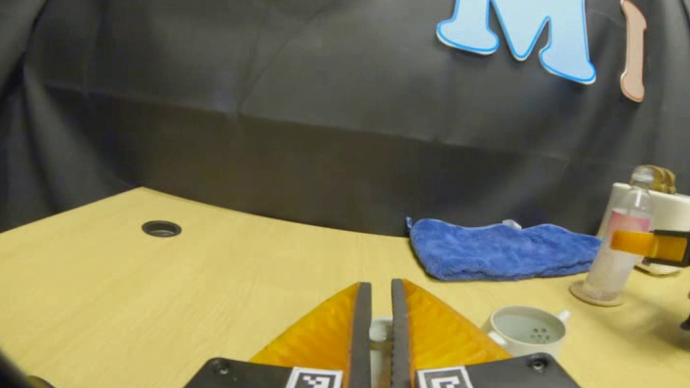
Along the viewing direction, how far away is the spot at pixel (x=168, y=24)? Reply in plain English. Estimated at 0.413 meters.
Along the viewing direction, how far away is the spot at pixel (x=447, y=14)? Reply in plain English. Estimated at 0.453 meters.
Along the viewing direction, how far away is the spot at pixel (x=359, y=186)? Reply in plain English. Estimated at 0.528 meters.
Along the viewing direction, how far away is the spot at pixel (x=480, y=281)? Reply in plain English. Estimated at 0.386 meters.
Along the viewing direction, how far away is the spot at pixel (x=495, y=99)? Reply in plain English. Estimated at 0.495 meters.
